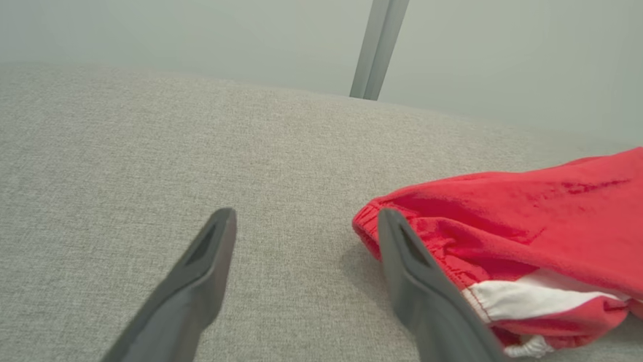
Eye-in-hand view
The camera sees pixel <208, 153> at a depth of 0.29 m.
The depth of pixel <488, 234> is 0.19 m.
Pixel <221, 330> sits 0.17 m from the camera.
